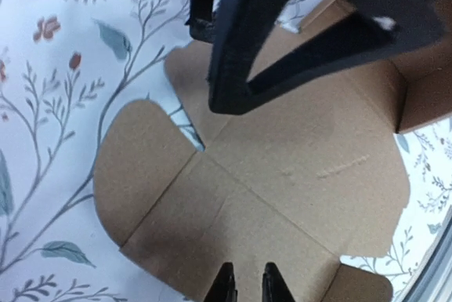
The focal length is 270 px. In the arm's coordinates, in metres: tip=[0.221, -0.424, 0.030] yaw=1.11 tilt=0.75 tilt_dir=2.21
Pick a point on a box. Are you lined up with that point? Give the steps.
Box: at (296, 185)
Spot straight below the gripper: (225, 257)
Gap right in the image ≈ 0.039 m
Gap up in the image ≈ 0.036 m
Image right, in the arm's axes = (cos(yaw), sin(yaw)) = (cos(1.11), sin(1.11)) = (0.445, 0.896)
Image up, in the arm's axes = (-sin(yaw), cos(yaw)) = (-0.896, 0.445)
Move = gap right × image right + gap up × image up = 0.039 × (0.445, 0.896) + 0.036 × (-0.896, 0.445) = (-0.015, 0.051) m
Goal = tip + move = (0.221, -0.424) + (-0.015, 0.051) = (0.206, -0.373) m
Distance to move = √((-0.015)² + 0.051²) = 0.053 m
Lined up (within 0.02 m)? 0.053 ≥ 0.02, so no
